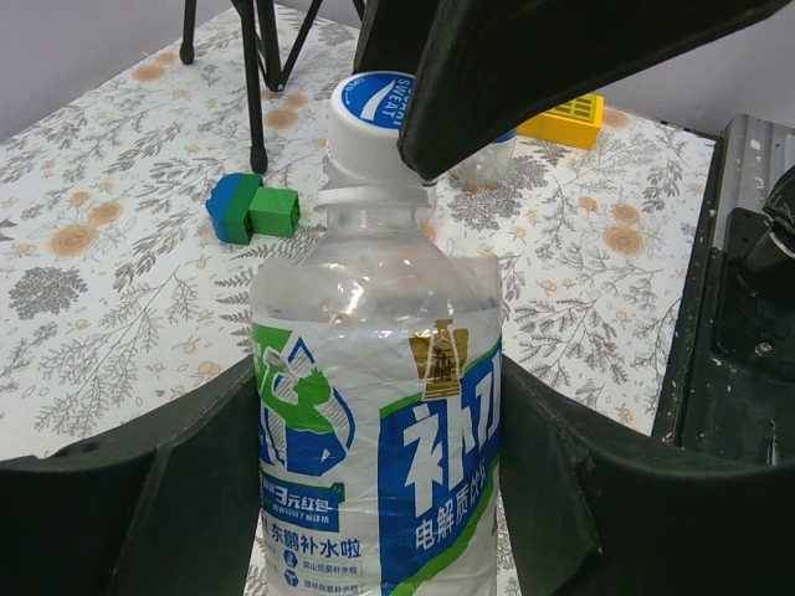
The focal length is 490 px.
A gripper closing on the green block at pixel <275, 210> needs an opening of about 2 inches.
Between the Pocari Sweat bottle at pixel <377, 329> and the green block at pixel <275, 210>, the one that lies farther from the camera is the green block.
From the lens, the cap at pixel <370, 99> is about 5 inches away.
